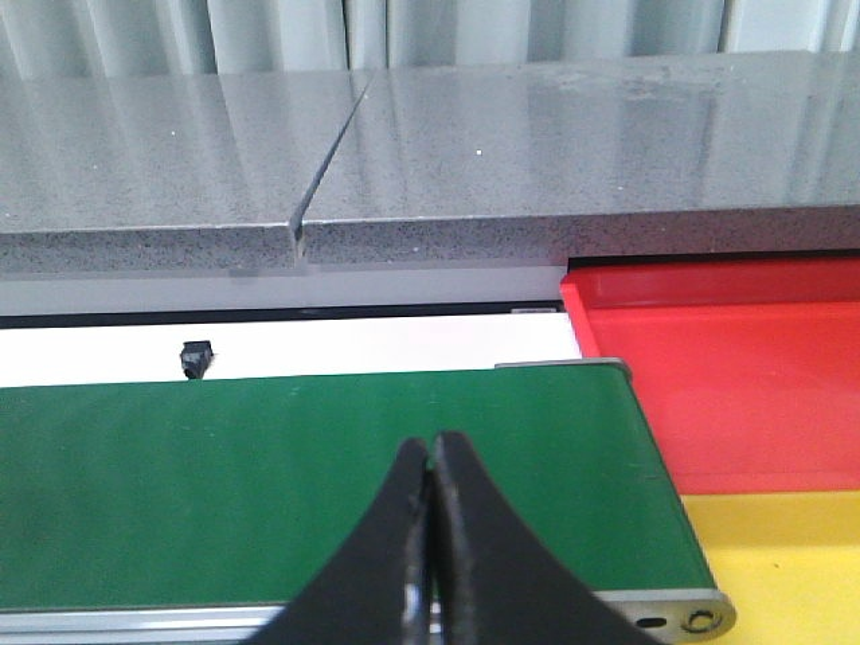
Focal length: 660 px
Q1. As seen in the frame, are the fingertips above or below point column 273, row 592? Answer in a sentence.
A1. The fingertips appear above point column 273, row 592 in the frame.

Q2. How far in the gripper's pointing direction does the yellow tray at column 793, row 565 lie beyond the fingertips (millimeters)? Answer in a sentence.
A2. Depth-wise, along the approach, the yellow tray at column 793, row 565 lies in front of the fingers by 180 mm.

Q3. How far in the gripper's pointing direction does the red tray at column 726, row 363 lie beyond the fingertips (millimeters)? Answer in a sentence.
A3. Depth-wise, along the approach, the red tray at column 726, row 363 lies in front of the fingers by 354 mm.

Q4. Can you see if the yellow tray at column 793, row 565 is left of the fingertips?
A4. no

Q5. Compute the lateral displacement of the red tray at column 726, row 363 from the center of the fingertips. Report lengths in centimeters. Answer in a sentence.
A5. Laterally, the red tray at column 726, row 363 lies away from the gripper tips by 21.8 cm right.

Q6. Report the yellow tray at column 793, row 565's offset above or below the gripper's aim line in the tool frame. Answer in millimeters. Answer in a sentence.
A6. For the arm to point straight at the yellow tray at column 793, row 565, its up/down shift in the gripper frame is 176 mm down.

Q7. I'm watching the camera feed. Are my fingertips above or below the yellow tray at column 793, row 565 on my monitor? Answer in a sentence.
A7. In the image, the fingertips are above the yellow tray at column 793, row 565.

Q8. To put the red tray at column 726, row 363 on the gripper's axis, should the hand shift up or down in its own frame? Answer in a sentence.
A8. In the gripper's frame, the vertical direction toward the red tray at column 726, row 363 is down.

